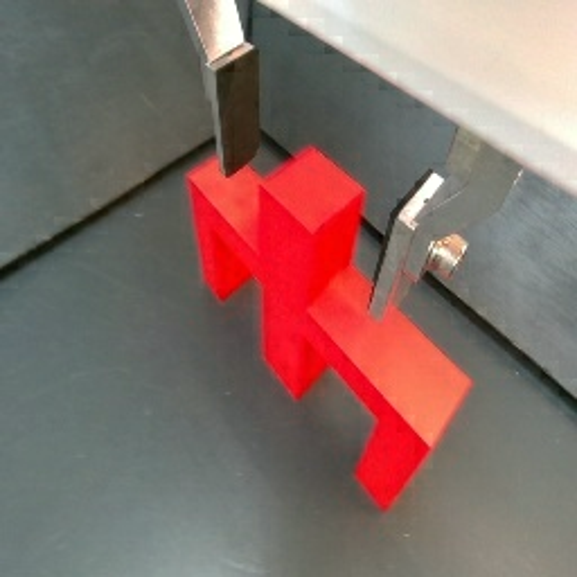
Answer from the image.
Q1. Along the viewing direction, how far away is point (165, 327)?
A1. 8.9 inches

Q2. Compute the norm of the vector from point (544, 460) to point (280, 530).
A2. 5.8 inches

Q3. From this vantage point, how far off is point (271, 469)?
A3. 7.3 inches

